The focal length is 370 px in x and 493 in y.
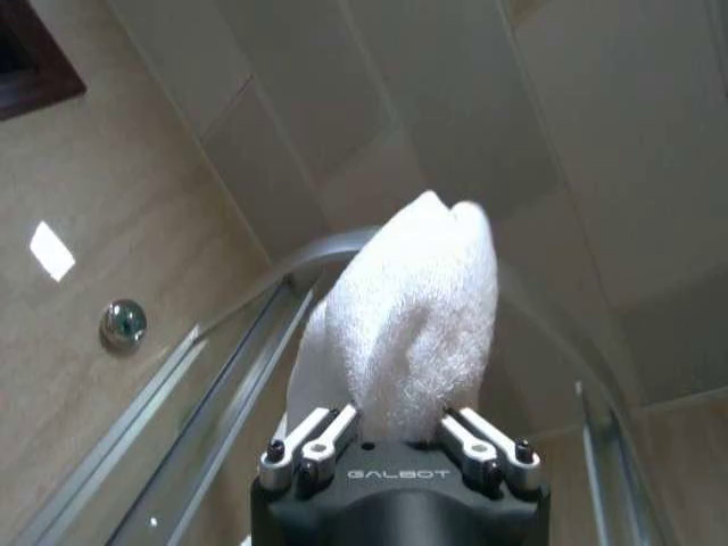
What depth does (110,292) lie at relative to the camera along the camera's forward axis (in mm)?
838

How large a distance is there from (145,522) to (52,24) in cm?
97.4

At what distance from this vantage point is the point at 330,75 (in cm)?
94.1

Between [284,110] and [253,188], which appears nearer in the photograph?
[284,110]

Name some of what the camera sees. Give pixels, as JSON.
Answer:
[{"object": "white towel", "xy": [410, 320]}]

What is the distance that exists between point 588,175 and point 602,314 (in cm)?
30.6

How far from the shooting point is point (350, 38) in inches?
35.13

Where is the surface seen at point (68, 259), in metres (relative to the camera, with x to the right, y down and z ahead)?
(-0.652, -0.024, 0.791)

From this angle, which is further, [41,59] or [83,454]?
[41,59]

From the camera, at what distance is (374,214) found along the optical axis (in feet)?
3.474

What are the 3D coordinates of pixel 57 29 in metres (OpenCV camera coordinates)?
(-0.772, -0.452, 0.909)

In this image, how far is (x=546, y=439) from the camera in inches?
46.48

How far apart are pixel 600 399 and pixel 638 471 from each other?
100mm

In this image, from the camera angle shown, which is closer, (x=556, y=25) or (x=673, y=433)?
(x=556, y=25)

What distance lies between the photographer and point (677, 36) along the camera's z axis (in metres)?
0.731

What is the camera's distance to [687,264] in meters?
0.892

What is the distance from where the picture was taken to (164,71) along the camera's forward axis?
1073 mm

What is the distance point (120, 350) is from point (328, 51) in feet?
2.341
